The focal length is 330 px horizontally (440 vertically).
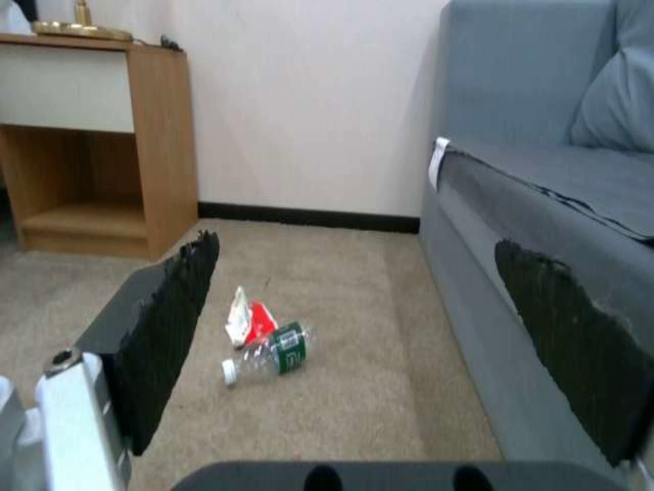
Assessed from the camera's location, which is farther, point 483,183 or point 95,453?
point 483,183

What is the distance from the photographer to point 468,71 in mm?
924

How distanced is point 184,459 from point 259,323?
27.0 cm

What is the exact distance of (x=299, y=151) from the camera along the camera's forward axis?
119.2 centimetres

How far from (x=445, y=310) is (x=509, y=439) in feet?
1.19

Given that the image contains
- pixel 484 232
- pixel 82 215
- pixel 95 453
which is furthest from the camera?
pixel 82 215

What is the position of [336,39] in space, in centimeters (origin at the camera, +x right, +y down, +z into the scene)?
(2.9, -50.9, 108.5)

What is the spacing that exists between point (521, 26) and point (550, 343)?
1018 millimetres

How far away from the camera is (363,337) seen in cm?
73.8

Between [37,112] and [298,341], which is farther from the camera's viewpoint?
[37,112]

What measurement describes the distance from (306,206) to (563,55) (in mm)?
839

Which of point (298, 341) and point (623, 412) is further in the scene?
point (298, 341)

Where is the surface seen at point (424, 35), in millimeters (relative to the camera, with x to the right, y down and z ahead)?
(308, -507, 1062)

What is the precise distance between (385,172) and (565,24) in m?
0.58

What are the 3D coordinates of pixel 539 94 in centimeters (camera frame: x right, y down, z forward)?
(57.8, -31.1, 90.2)

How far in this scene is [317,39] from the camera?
109.0cm

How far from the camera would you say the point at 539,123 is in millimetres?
913

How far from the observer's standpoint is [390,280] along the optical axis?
95.4cm

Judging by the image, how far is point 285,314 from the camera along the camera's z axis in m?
0.79

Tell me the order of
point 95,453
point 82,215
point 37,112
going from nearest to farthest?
point 95,453
point 37,112
point 82,215

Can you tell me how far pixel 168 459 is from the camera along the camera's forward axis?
19.05 inches

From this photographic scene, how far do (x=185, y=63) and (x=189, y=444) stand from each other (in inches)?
37.53

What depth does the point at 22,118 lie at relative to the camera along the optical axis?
867mm
